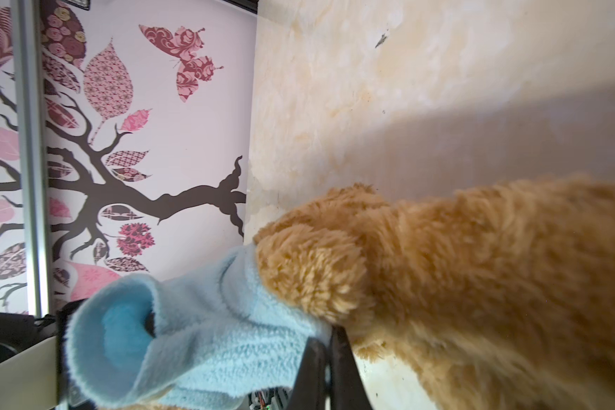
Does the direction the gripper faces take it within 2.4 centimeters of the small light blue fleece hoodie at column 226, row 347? Nope.
